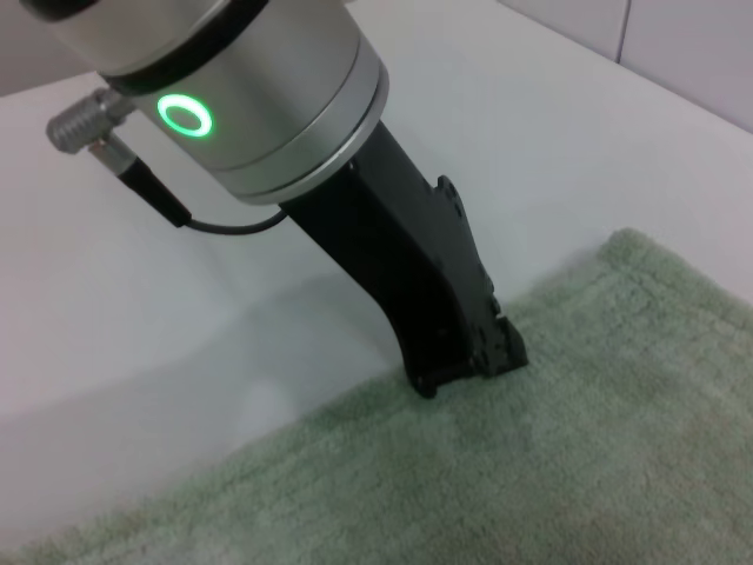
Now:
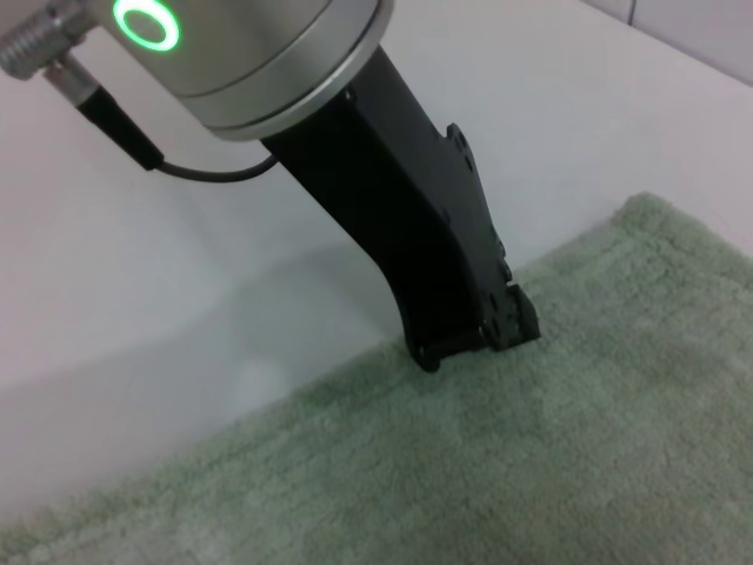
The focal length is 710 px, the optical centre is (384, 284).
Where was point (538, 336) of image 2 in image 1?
[526, 363]
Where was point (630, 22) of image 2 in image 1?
[617, 60]
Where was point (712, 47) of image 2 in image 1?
[695, 87]
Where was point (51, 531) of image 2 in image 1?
[77, 548]
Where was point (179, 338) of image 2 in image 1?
[193, 367]
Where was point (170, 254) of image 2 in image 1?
[183, 287]
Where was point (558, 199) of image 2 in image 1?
[547, 234]
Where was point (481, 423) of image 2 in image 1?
[475, 446]
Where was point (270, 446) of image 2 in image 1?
[278, 469]
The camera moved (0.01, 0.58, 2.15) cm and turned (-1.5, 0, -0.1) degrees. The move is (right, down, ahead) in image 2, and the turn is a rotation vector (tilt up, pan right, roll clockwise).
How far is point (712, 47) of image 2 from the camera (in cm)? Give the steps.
Match in image 1: (695, 87)
Lens distortion: small
With the camera's turn undone = (695, 87) rotated by (1.5, 0, 0.1) degrees = (698, 67)
Shift in y = 67 - 47 = 20 px
Pixels from centre = 67 - 284 = -217 px
Depth = (focal length * move down - pixels from centre * move ahead) / shift = (710 * 0.58 - (-217) * 2.15) / 20 = (411.8 - (-466.55)) / 20 = 878.35 / 20 = 43.9 cm
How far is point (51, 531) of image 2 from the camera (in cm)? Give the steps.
Match in image 1: (77, 548)
Lens distortion: small
With the camera's turn undone = (77, 548) rotated by (1.5, 0, 0.1) degrees = (79, 527)
Shift in x = 79 - 51 = 28 px
Pixels from centre = 79 - 384 = -305 px
Depth = (focal length * move right - pixels from centre * move ahead) / shift = (710 * 0.01 - (-305) * 2.15) / 28 = (7.1 - (-655.75)) / 28 = 662.85 / 28 = 23.7 cm
